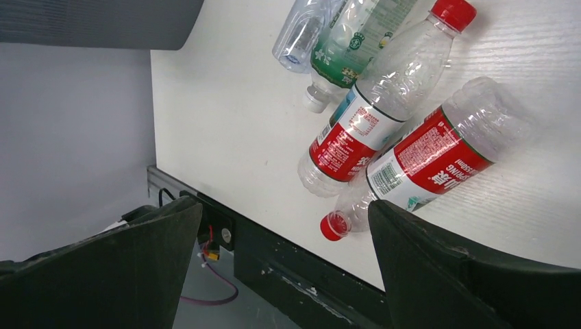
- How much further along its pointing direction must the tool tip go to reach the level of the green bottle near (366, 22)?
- 7.2 in
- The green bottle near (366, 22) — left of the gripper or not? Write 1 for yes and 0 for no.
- 0
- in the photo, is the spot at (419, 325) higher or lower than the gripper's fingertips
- lower
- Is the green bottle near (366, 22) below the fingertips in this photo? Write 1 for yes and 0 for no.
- 0
